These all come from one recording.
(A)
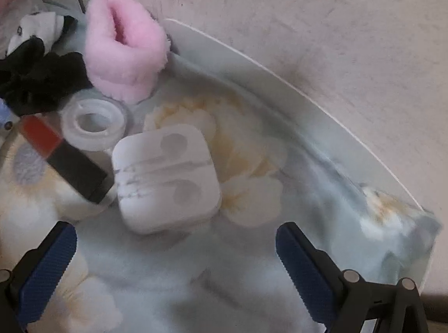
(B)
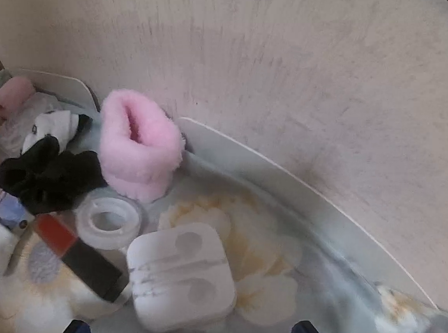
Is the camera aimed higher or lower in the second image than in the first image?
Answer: higher
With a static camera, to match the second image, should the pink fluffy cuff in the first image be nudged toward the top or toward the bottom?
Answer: toward the bottom
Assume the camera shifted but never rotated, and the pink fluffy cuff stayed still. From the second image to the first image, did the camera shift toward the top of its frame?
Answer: no
